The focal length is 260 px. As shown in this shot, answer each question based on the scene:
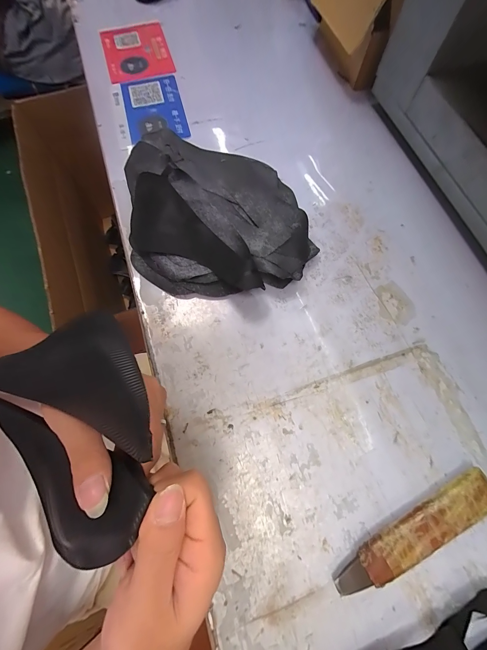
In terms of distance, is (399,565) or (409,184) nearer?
(399,565)

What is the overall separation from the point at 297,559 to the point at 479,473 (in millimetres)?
210

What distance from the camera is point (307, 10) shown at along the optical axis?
0.530 metres

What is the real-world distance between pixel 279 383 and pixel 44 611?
384 mm

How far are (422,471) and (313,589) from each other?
16.5 centimetres

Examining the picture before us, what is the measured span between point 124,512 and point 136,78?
2.230 ft

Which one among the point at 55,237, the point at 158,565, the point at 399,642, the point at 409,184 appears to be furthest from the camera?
the point at 55,237

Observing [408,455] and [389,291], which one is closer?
[408,455]

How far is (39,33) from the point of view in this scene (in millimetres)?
966

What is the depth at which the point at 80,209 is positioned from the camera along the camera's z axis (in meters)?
1.308

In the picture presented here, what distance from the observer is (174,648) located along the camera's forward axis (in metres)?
0.150

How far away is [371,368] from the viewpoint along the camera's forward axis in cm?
32.9

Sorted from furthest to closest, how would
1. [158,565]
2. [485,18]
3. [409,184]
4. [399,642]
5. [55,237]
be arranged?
1. [55,237]
2. [409,184]
3. [485,18]
4. [399,642]
5. [158,565]

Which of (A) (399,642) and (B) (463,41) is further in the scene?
(B) (463,41)

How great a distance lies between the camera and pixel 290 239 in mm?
339

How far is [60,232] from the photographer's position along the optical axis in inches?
56.22

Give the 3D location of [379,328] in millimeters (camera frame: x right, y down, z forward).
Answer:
(177, 4, 344)

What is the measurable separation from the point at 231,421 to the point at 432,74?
0.513 m

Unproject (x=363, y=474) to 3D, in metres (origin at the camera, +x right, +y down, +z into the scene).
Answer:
(0.133, 0.164, 0.292)

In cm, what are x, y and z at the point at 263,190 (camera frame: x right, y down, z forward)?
(2.8, -18.9, 37.3)

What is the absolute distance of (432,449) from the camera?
0.983 ft

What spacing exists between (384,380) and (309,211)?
260mm

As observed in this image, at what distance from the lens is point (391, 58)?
39.0 cm
